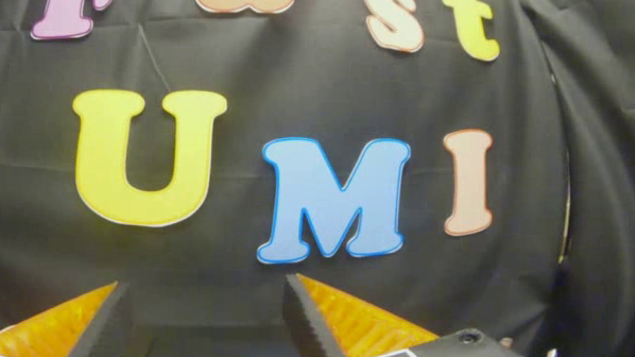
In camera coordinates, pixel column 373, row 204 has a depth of 79.5 centimeters.
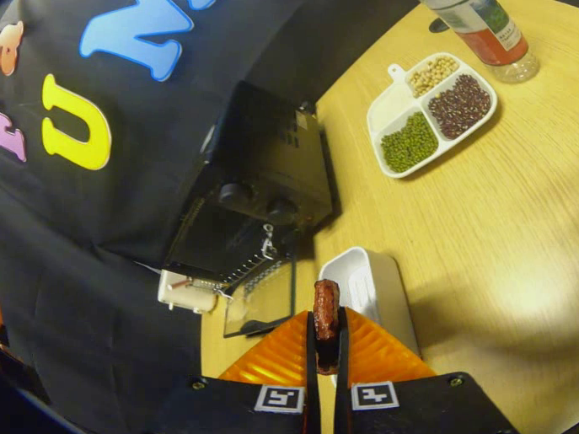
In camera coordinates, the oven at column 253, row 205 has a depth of 33.5 centimeters.
